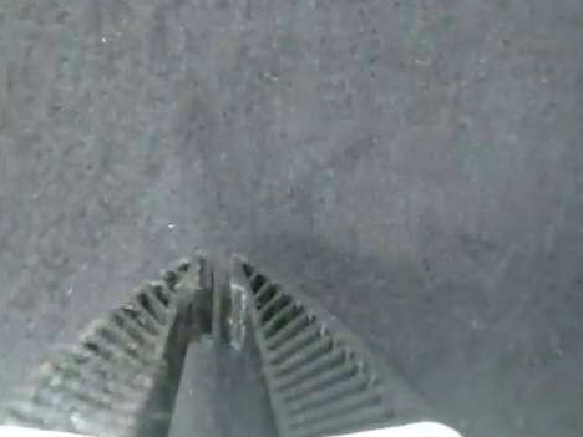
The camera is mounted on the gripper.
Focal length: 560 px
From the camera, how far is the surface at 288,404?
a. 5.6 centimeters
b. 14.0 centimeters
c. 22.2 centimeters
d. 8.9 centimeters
d. 8.9 centimeters

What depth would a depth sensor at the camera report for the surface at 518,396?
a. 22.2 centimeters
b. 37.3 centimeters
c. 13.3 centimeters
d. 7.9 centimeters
c. 13.3 centimeters

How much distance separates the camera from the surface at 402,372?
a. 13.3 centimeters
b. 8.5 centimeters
a. 13.3 centimeters

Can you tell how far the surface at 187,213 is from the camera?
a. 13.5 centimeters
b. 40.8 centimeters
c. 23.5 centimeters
a. 13.5 centimeters

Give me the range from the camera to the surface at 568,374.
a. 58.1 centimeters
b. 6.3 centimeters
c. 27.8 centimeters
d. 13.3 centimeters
d. 13.3 centimeters

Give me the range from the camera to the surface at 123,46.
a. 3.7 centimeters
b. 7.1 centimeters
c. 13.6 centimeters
c. 13.6 centimeters

